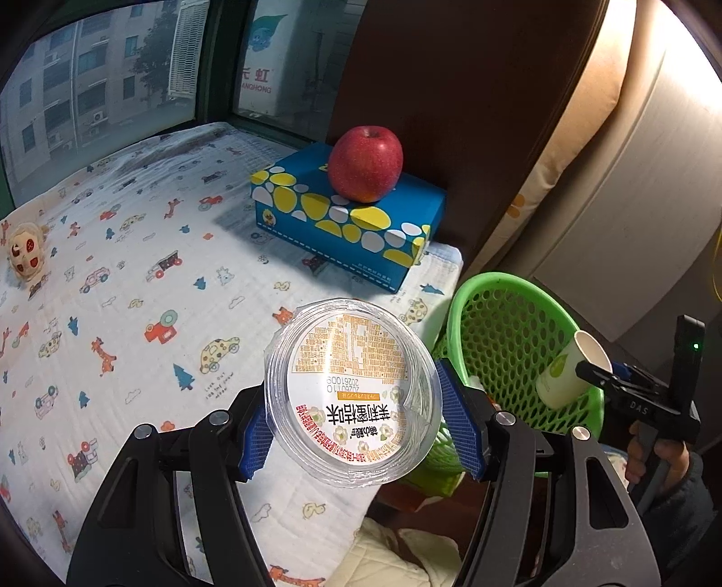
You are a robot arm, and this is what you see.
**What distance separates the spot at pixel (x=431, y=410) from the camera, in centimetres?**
9.9 centimetres

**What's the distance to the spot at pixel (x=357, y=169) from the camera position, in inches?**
10.2 inches

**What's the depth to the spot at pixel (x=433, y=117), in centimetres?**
31.9 centimetres

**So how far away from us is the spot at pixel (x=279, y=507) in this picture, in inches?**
6.5 inches

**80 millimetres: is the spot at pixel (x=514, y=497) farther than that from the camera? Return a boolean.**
False

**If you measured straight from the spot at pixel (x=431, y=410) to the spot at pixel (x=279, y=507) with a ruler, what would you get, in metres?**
0.170 metres

